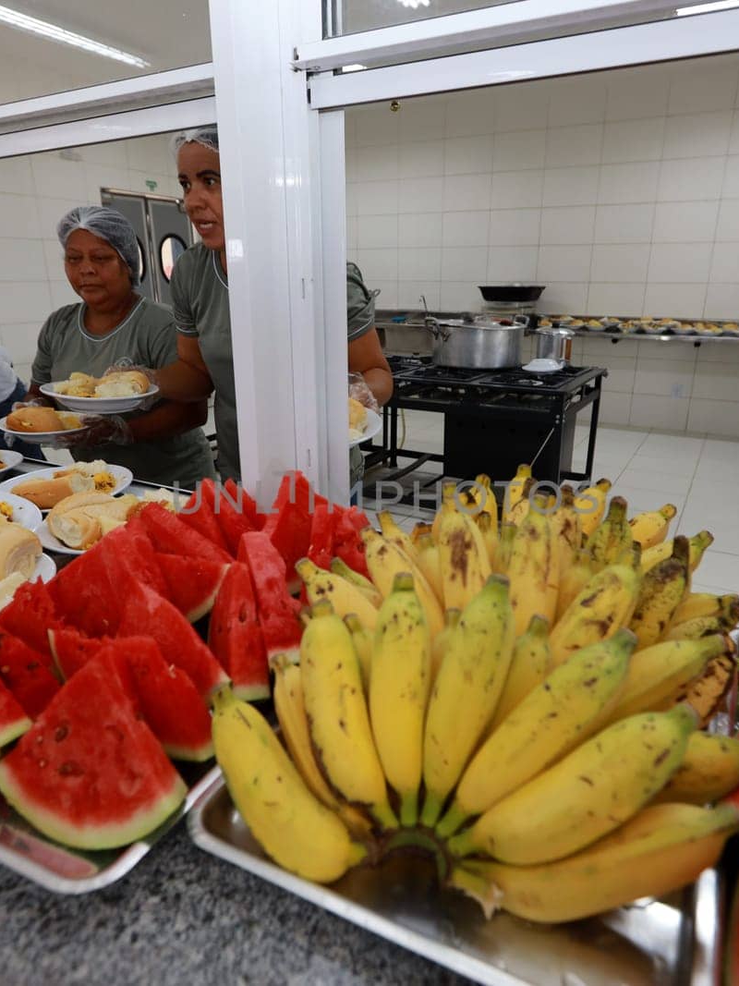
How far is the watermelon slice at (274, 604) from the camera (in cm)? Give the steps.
Opposite edges: (256, 531), (290, 654)
Real size ≈ 17.0 cm
Size in pixels = √((290 - 256)² + (654 - 531)²) = 128 px
Focal length ≈ 610 px
Distance = focal length · real size / size in pixels = 610 · 17.0 / 128 = 81.0 cm
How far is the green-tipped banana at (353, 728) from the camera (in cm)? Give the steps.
Opposite edges: (327, 603), (378, 822)
Real size ≈ 21.3 cm
Size in pixels = √((378 - 327)² + (822 - 603)²) = 225 px
Distance = focal length · real size / size in pixels = 610 · 21.3 / 225 = 57.7 cm
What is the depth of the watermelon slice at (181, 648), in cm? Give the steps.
Opposite edges: (124, 603), (230, 681)
Real size ≈ 16.1 cm
Size in pixels = √((230 - 124)² + (681 - 603)²) = 132 px
Distance = focal length · real size / size in pixels = 610 · 16.1 / 132 = 74.4 cm
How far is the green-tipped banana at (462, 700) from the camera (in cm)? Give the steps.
Opposite edges: (501, 576), (430, 827)
Real size ≈ 24.3 cm
Size in pixels = √((501 - 430)² + (827 - 576)²) = 261 px
Distance = focal length · real size / size in pixels = 610 · 24.3 / 261 = 56.8 cm
